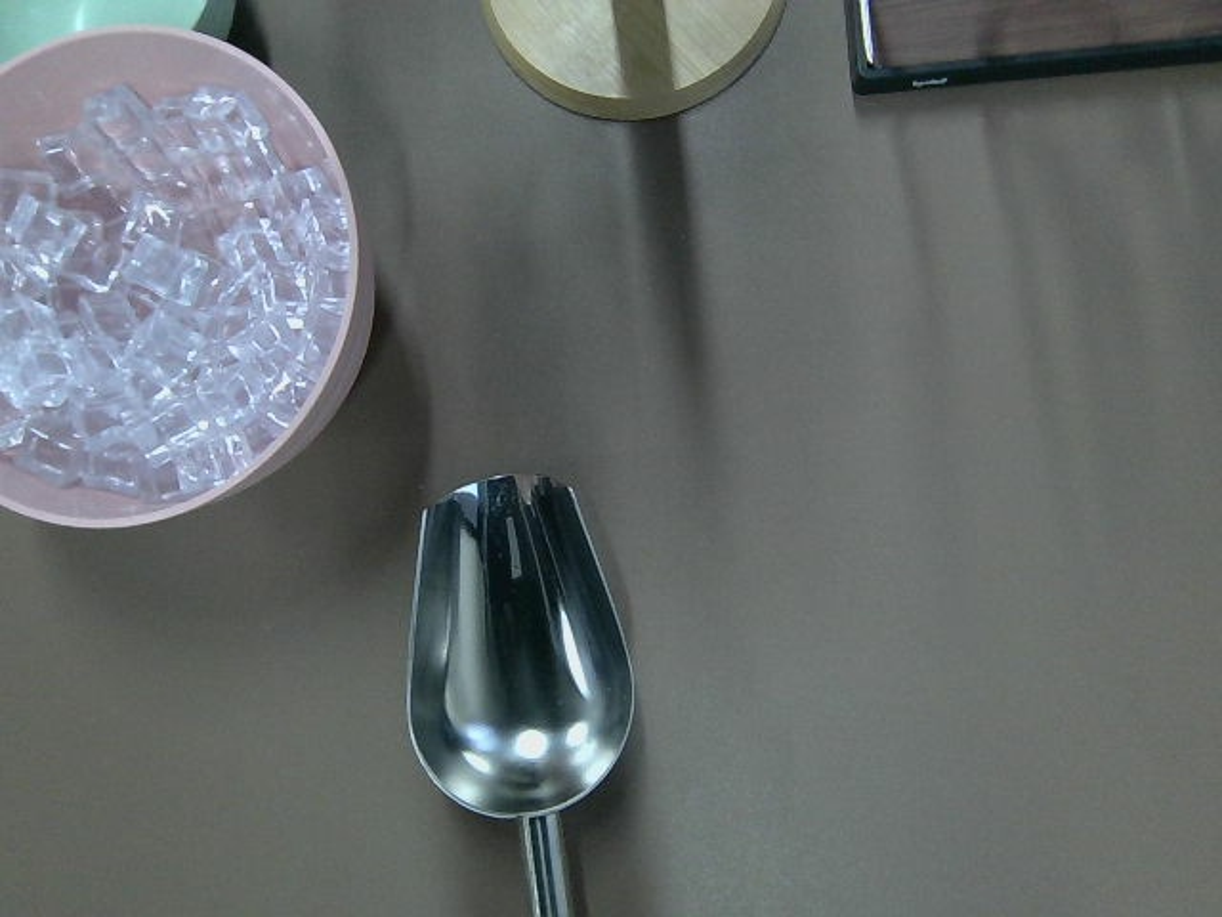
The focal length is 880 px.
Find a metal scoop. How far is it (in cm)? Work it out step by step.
Pixel: (520, 669)
Edge pixels: (407, 696), (632, 696)
Apparent size = 632 - 407 = 225 px
Real size ≈ 9.7 cm
Distance = focal length * real size / apparent size = 880 * 9.7 / 225 = 37.9 cm
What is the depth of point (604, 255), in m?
0.423
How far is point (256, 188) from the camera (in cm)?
39.3
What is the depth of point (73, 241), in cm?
38.3
